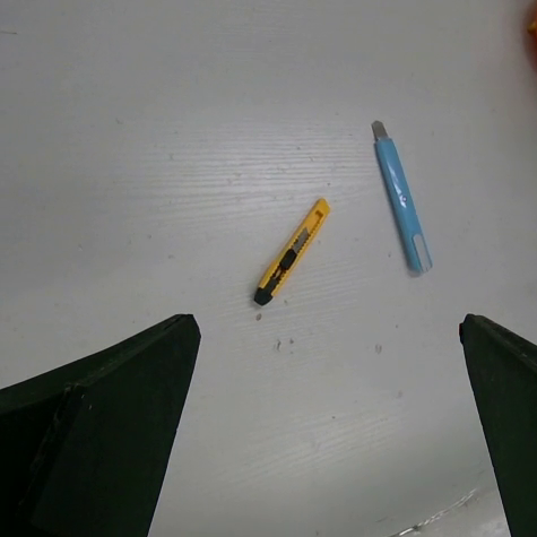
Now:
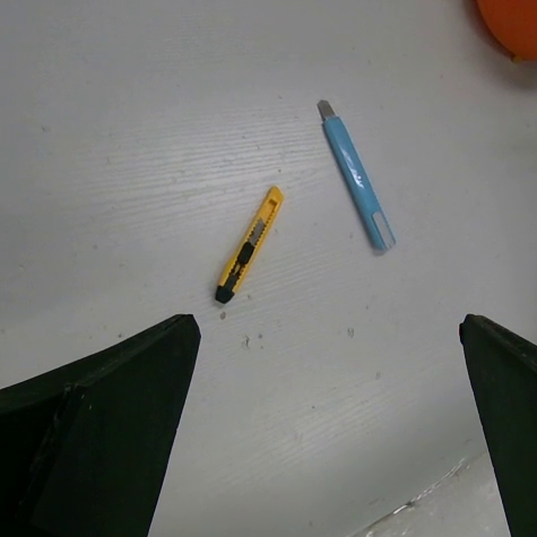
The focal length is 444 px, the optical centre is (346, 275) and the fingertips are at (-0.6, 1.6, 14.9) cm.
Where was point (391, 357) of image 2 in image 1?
[415, 378]
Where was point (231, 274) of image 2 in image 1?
[272, 278]
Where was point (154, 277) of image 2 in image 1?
[199, 272]
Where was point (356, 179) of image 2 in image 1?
[401, 200]
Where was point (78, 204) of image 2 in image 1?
[139, 194]
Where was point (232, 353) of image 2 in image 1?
[262, 354]
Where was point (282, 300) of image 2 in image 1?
[316, 309]
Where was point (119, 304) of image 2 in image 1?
[164, 294]
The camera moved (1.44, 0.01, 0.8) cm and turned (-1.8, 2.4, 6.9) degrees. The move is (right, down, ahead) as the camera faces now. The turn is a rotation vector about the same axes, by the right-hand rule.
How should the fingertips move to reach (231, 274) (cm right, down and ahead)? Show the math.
In image 1: (272, 278)
Lens distortion: small
Without the rotation = (272, 278) rotated by (1.8, -2.4, -6.9) degrees = (253, 274)
Shift in x = 253 - 231 = 22 px
Pixels from centre = 253 - 346 = -93 px
Depth = (focal length * move right - pixels from centre * move ahead) / shift = (444 * 1.44 - (-93) * 0.8) / 22 = (639.36 - (-74.4)) / 22 = 713.76 / 22 = 32.4 cm
Right of the camera = (x - centre x) * depth / focal length = (231 - 346) * 32.4 / 444 = -8.4 cm
Down from the camera = (y - centre y) * depth / focal length = (274 - 275) * 32.4 / 444 = -0.1 cm
From the fingertips = (right, down, depth) - fingertips = (-8.4, -0.1, 32.4) - (-0.6, 1.6, 14.9) = (-7.8, -1.7, 17.5) cm
Between the fingers? no
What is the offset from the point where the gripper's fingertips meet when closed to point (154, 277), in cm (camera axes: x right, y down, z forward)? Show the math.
In image 1: (199, 272)
Lens distortion: small
Without the rotation = (199, 272) rotated by (1.8, -2.4, -6.9) degrees = (178, 277)
Shift in x = 178 - 154 = 24 px
Pixels from centre = 178 - 346 = -168 px
Depth = (focal length * move right - pixels from centre * move ahead) / shift = (444 * 1.44 - (-168) * 0.8) / 24 = (639.36 - (-134.4)) / 24 = 773.76 / 24 = 32.2 cm
Right of the camera ~ -14.1 cm
Down from the camera ~ 0.1 cm
From the fingertips = (right, down, depth) - fingertips = (-14.1, 0.1, 32.2) - (-0.6, 1.6, 14.9) = (-13.5, -1.5, 17.3) cm
Between the fingers? no
